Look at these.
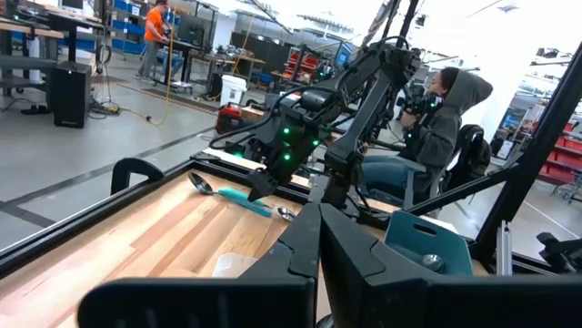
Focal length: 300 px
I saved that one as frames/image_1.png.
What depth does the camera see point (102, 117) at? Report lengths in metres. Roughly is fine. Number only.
3.5
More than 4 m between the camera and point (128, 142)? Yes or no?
no
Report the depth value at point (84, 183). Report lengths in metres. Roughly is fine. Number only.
2.1
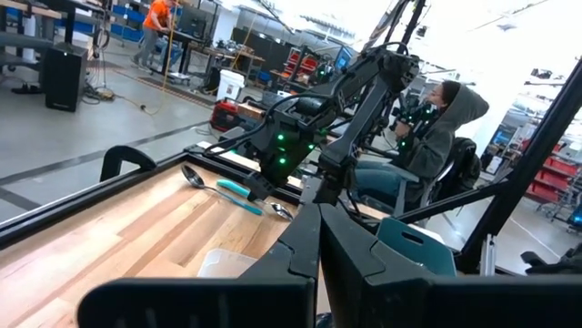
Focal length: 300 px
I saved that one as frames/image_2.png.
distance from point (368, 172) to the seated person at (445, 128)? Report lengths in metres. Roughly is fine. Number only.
0.5
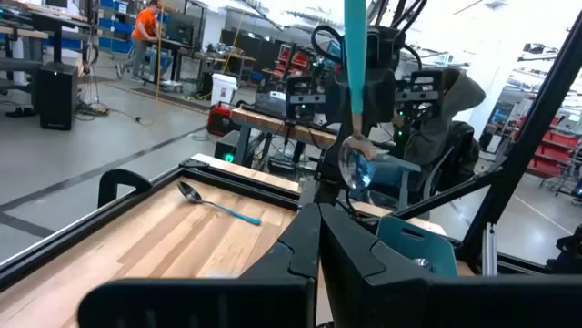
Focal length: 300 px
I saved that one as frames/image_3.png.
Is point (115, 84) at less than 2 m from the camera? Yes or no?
no
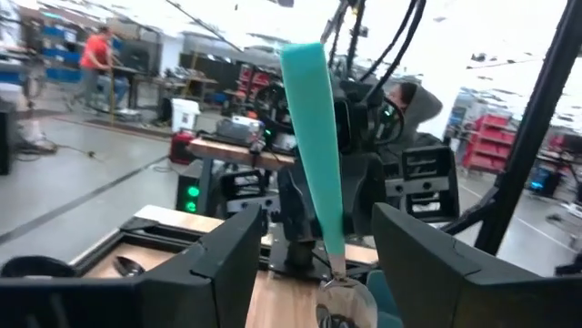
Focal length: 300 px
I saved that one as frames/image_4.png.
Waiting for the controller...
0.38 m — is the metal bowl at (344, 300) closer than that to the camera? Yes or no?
yes
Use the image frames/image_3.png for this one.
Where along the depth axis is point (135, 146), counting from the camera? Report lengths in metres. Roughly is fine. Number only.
3.0
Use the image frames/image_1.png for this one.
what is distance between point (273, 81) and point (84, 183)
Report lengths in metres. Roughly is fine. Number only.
3.6
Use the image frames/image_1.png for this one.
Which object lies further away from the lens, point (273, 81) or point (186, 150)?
point (273, 81)
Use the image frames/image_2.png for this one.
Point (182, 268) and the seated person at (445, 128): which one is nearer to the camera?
point (182, 268)
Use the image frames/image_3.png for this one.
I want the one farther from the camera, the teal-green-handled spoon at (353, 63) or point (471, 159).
point (471, 159)
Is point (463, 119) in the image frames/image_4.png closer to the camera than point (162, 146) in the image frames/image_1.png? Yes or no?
no
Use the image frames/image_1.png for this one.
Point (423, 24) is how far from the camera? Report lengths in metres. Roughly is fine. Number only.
4.6
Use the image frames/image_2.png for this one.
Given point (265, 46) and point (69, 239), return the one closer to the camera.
point (69, 239)
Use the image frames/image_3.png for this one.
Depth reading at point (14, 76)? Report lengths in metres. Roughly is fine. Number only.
3.1
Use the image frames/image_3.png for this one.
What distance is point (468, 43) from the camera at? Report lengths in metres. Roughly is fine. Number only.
4.6
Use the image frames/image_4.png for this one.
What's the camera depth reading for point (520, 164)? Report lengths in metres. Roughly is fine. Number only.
0.5
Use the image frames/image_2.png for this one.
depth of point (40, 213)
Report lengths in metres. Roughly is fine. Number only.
0.4
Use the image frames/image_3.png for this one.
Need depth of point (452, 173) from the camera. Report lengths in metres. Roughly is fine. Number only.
2.0
